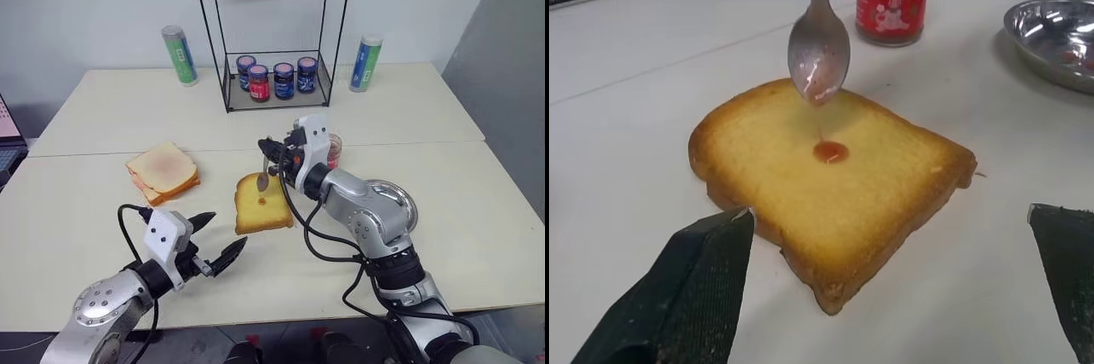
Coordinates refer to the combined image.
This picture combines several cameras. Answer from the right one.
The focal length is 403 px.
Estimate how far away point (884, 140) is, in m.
0.215
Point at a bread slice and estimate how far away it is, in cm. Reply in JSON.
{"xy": [830, 183], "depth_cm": 19.2}
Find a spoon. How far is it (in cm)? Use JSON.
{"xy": [817, 39], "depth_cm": 17.4}
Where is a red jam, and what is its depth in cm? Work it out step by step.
Pixel: (830, 152)
Endpoints: (813, 152), (849, 152)
Apparent size = 849 - 813 = 36 px
Real size ~ 1.8 cm
Distance from the camera = focal length * real size / apparent size = 403 * 1.8 / 36 = 20.1 cm
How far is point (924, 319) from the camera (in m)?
0.165
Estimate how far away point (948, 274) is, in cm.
18.1
